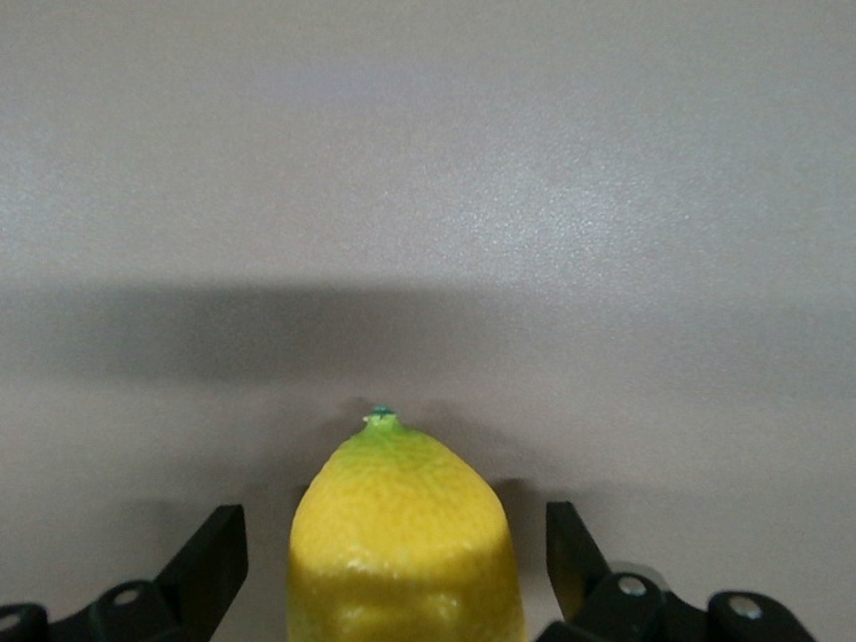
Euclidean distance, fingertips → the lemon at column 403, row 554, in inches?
2 inches
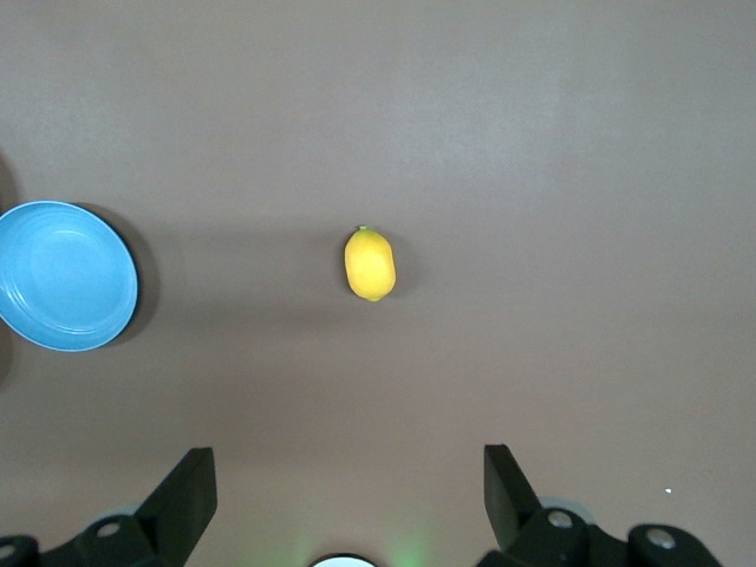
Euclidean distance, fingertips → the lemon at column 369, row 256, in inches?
15 inches
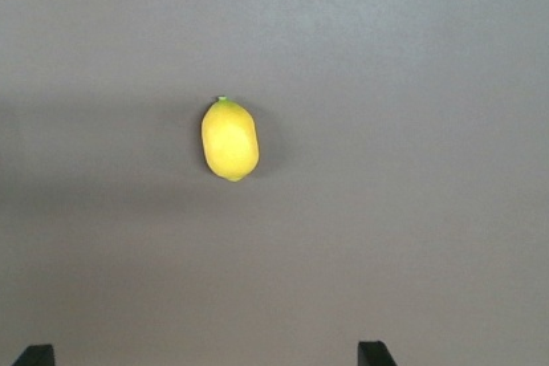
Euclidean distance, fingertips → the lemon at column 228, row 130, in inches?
15 inches
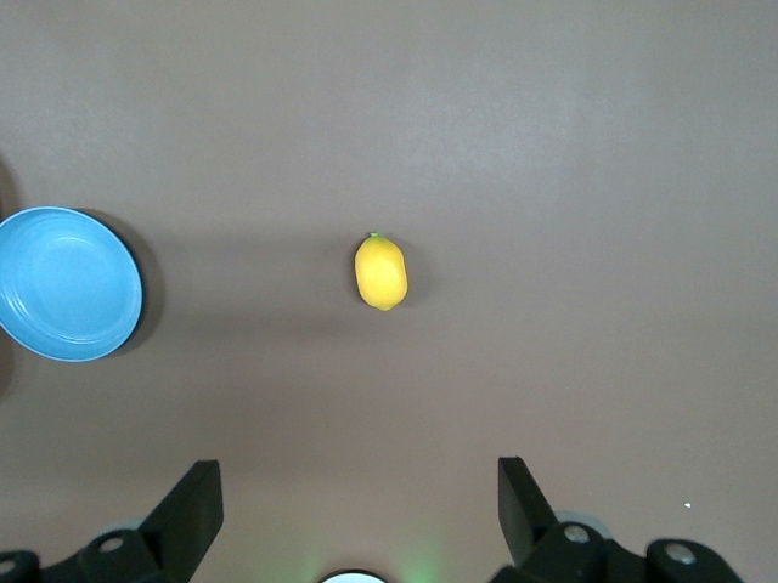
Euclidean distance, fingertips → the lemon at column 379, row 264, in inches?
15 inches
